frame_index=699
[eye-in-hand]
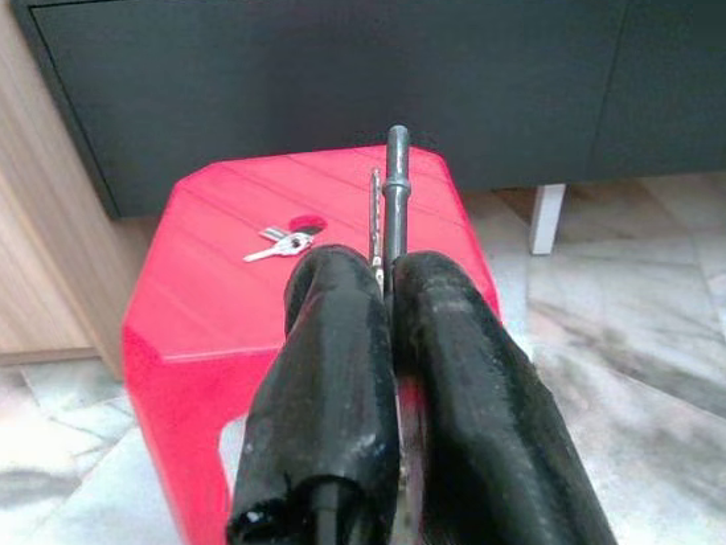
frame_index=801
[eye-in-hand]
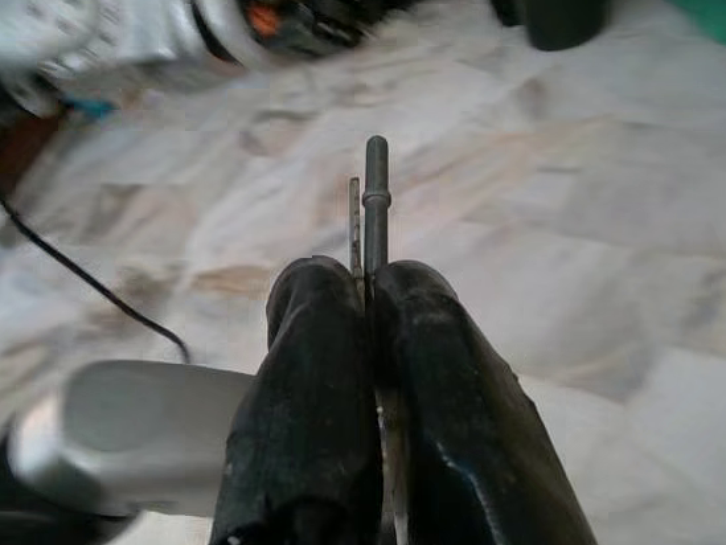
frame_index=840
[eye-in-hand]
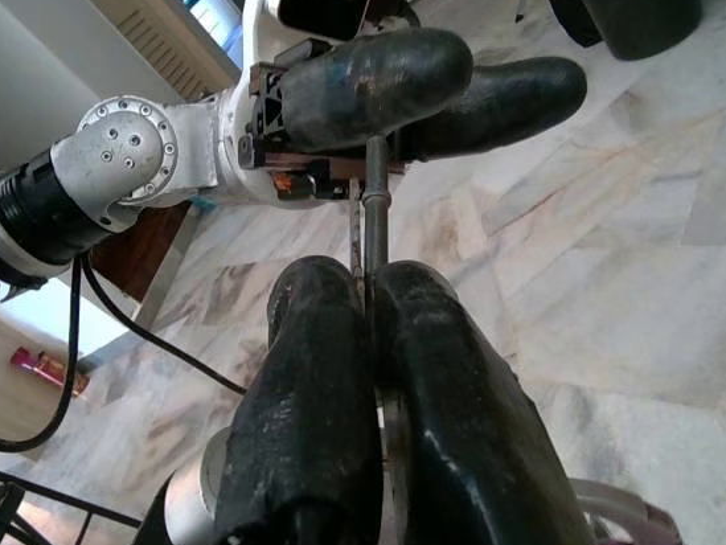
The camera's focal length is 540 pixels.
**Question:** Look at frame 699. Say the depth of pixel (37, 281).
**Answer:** 0.708 meters

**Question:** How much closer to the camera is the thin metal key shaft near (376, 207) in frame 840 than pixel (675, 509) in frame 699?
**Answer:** 0.539 meters

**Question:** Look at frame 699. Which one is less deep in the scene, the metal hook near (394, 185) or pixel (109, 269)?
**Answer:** The metal hook near (394, 185)

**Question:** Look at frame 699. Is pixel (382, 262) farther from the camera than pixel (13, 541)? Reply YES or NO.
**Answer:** NO

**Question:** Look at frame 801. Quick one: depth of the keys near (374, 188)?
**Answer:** 0.110 meters

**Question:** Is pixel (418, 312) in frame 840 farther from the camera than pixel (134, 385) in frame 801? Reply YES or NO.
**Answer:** NO

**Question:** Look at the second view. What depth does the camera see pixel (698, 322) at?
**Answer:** 0.841 meters

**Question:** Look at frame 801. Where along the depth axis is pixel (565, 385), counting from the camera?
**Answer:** 0.846 meters

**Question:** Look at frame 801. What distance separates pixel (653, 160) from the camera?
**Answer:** 0.971 meters

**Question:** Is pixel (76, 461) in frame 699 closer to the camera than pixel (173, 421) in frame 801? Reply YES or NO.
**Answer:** NO

